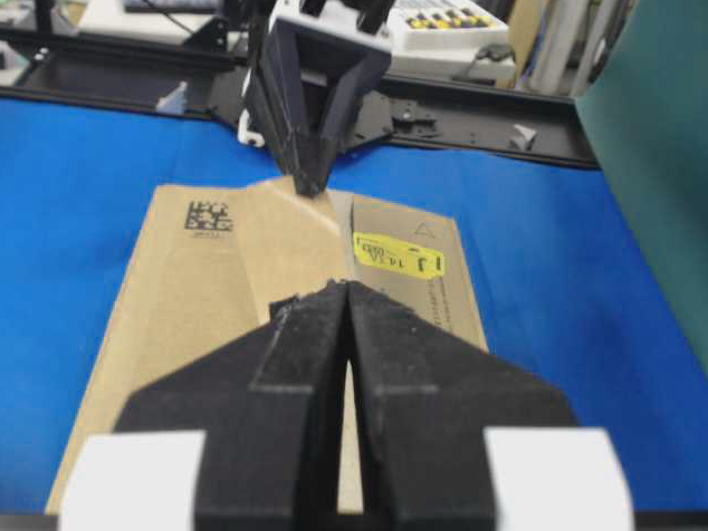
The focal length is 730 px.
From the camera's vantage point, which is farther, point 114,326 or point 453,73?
point 453,73

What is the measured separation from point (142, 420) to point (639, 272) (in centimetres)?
66.7

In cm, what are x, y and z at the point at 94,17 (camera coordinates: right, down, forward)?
(-37.8, -36.2, 105.8)

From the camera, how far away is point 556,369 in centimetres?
56.1

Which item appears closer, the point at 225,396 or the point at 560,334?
the point at 225,396

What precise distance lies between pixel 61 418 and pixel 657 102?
2.042ft

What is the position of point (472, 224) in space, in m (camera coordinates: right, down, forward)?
(0.116, -0.040, 0.709)

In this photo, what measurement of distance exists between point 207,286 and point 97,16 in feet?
2.641

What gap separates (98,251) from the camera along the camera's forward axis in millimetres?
587

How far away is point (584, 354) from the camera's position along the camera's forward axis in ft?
1.904

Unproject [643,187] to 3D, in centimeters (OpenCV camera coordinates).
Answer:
(29.4, -7.9, 73.7)

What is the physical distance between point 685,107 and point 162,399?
0.696 metres

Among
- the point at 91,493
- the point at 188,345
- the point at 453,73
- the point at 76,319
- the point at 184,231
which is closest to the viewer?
the point at 91,493

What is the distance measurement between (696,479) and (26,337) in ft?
1.546

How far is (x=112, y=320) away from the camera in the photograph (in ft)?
1.250

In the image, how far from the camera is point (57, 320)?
0.518m

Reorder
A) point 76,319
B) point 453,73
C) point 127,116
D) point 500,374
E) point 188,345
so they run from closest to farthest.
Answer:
point 500,374, point 188,345, point 76,319, point 127,116, point 453,73

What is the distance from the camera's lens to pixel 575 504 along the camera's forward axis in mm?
79

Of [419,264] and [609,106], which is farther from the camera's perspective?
[609,106]

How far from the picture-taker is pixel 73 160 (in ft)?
2.258

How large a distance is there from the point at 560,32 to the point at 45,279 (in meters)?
2.312

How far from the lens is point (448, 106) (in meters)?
0.930

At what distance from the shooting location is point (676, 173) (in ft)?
2.247
